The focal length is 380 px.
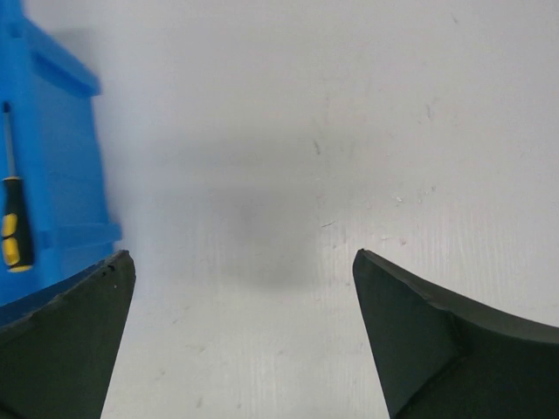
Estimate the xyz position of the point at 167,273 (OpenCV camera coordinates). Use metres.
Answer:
(-0.098, 0.056, 0.322)

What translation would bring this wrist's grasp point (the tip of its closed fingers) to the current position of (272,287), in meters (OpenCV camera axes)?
(0.007, 0.048, 0.174)

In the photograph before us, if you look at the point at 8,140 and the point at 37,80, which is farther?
the point at 8,140

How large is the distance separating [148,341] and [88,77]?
0.233m

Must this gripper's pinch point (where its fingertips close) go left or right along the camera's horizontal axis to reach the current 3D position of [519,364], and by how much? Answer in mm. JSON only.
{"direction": "right", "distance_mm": 52}

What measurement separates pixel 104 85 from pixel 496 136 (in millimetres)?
338

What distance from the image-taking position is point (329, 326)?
1.056 feet

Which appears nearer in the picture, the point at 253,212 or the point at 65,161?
the point at 65,161

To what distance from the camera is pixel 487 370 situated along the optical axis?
7.0cm

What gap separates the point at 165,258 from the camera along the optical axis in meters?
0.322

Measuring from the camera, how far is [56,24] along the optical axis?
32.6cm

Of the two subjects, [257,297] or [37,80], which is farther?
[257,297]

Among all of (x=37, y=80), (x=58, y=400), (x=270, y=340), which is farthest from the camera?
(x=270, y=340)

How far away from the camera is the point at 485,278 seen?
0.324 meters

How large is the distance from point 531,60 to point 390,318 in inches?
12.36

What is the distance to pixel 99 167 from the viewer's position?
314 mm

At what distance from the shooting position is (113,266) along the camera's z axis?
12.2 centimetres

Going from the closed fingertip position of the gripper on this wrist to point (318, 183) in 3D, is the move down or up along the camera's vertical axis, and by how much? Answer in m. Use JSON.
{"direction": "up", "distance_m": 0.041}

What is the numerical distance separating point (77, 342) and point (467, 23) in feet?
1.201

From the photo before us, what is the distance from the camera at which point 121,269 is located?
129mm

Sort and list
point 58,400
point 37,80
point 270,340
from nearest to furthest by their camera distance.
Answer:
point 58,400 → point 37,80 → point 270,340

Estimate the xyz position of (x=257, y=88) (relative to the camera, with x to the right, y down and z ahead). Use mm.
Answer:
(-20, -104, 325)

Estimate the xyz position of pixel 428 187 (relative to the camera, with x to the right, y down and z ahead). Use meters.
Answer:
(0.123, -0.018, 0.325)

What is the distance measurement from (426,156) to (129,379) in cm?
32.0

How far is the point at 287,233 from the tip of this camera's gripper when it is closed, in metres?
0.175

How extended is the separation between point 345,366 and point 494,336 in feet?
0.904

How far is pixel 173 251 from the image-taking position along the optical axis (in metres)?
0.322
